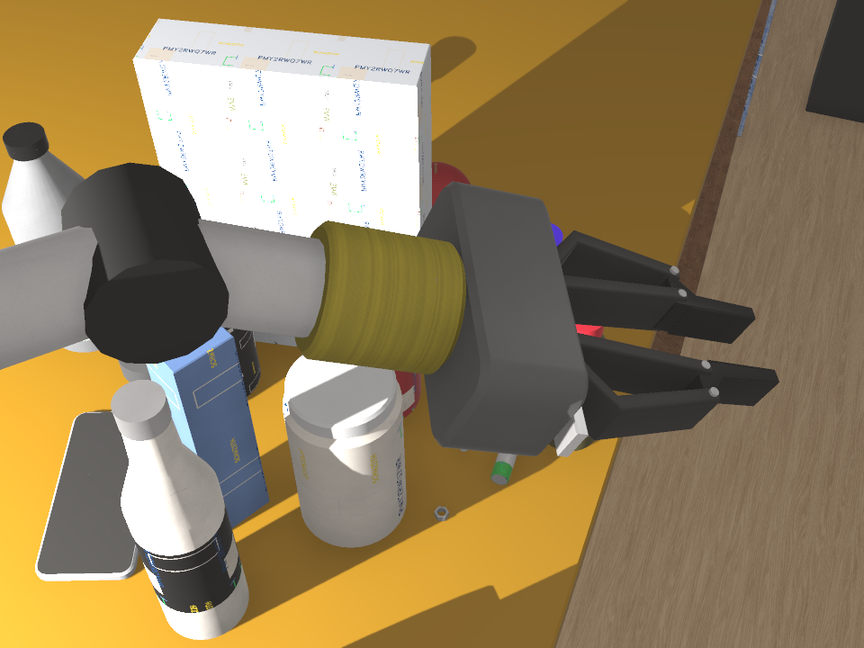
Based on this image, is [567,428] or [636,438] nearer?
[567,428]

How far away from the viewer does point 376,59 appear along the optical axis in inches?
28.16

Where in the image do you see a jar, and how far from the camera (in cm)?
(346, 449), 68.8 cm

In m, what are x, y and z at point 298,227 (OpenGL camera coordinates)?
(-0.102, 0.074, -0.809)

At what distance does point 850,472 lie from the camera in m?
1.931

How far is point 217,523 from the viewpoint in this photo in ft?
2.167

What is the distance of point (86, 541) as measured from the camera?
0.781 m

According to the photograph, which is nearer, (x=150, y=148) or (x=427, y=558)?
(x=427, y=558)

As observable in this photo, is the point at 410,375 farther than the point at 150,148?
No

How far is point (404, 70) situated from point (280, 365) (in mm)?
304

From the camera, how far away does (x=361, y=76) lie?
2.304 feet

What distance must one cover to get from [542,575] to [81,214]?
1.547ft

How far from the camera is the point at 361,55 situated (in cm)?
71.9

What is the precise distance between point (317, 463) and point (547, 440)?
27.8cm

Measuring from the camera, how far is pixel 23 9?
4.200 feet

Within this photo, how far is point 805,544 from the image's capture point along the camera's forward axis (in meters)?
1.834

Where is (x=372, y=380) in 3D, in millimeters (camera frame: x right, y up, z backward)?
(-39, -37, -700)

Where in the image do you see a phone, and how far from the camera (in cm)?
(89, 508), 80.0 cm

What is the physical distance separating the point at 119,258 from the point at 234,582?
1.244ft
